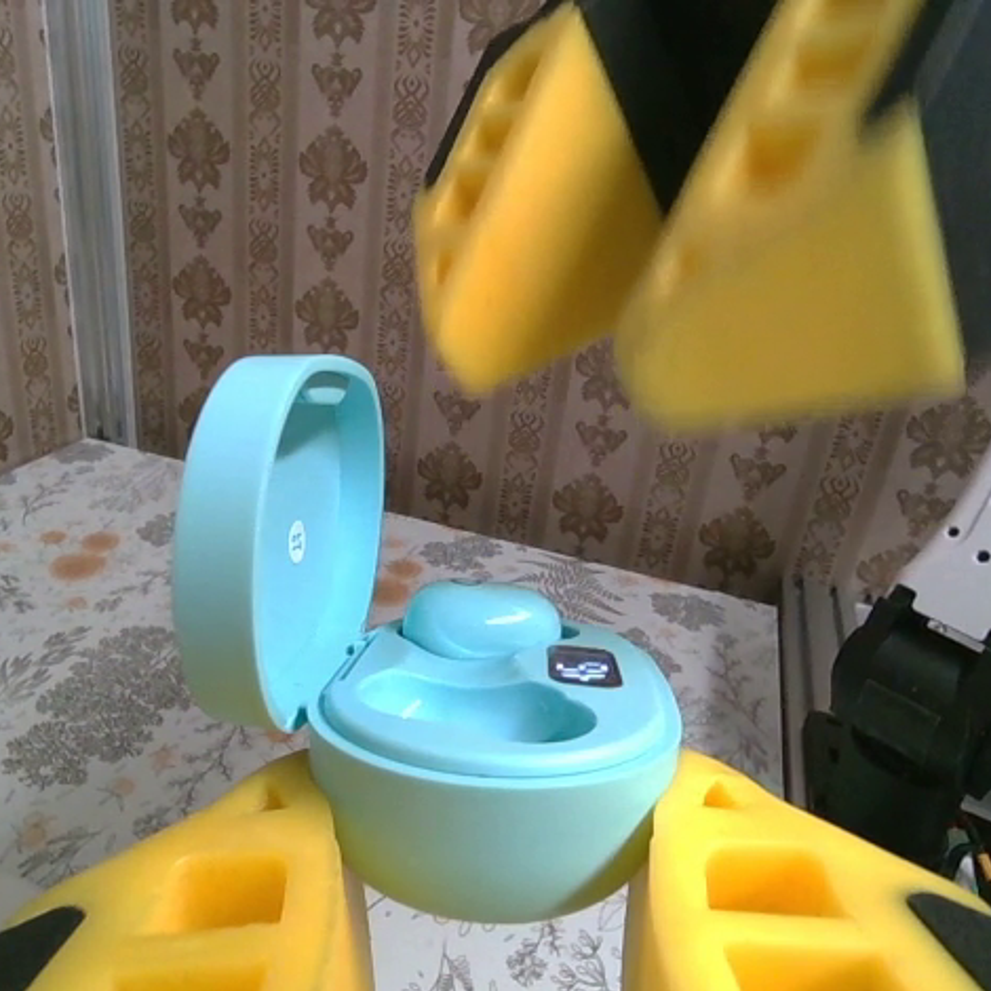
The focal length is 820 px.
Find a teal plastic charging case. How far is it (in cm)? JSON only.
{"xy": [492, 779], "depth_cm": 7.1}
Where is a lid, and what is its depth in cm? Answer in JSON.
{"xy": [298, 532], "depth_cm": 10.3}
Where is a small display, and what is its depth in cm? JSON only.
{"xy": [576, 665], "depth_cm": 9.5}
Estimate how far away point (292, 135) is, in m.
0.743
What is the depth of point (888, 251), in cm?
8.9
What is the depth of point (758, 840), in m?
0.070
